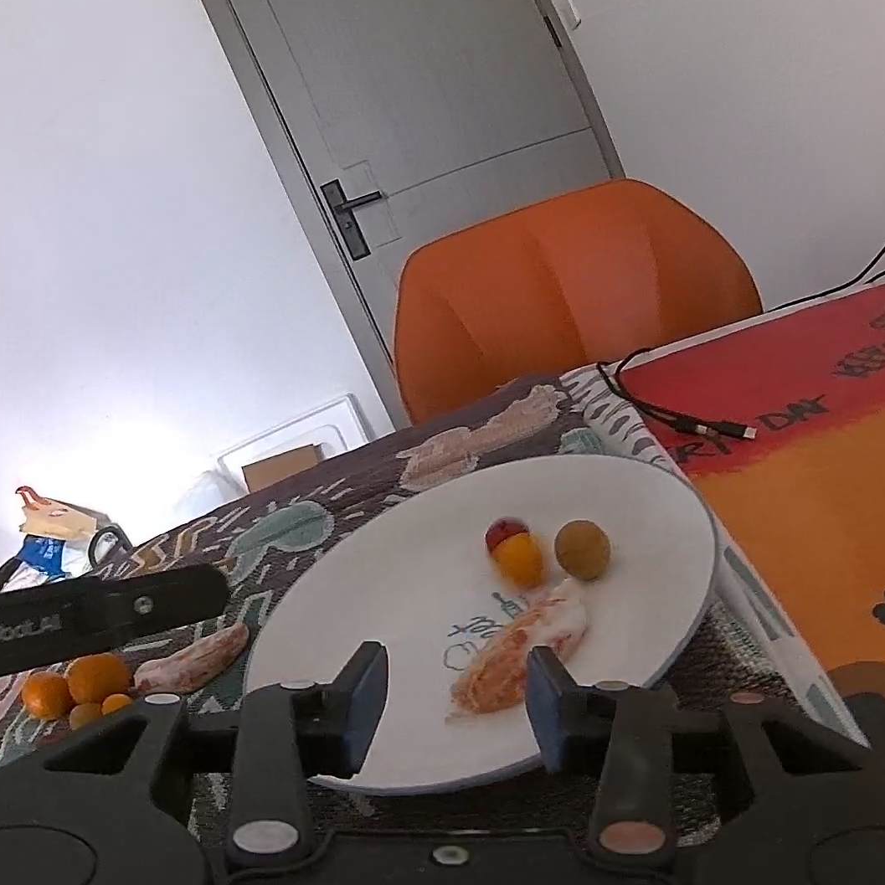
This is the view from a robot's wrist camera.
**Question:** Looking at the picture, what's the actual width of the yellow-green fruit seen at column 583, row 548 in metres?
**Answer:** 0.028 m.

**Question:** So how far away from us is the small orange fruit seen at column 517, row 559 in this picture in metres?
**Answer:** 0.283 m.

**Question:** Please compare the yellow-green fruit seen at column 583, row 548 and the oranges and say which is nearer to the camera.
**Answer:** The yellow-green fruit.

